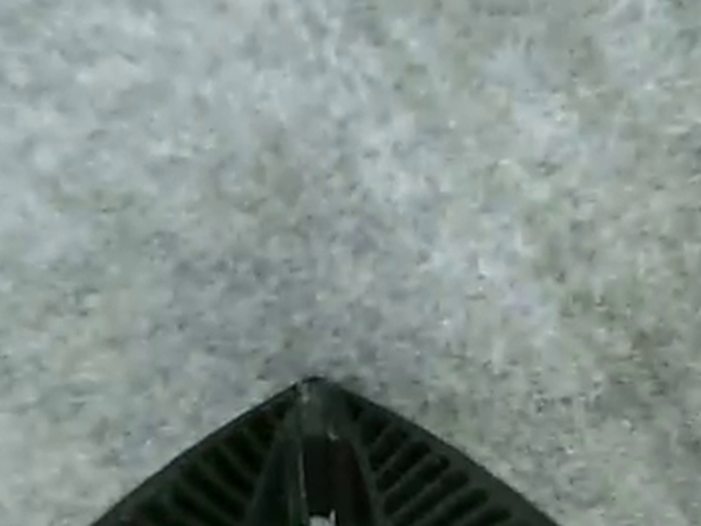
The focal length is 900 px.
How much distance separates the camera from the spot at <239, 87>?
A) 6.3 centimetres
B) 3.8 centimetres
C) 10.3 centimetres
C
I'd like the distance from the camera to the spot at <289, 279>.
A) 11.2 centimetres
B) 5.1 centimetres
A
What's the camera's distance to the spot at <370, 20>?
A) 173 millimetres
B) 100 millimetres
B
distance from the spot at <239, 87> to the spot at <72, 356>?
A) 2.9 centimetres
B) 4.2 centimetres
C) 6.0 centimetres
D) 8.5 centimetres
B
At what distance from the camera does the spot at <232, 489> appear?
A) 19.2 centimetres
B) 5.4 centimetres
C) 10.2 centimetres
C
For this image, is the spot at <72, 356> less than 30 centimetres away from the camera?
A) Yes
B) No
A
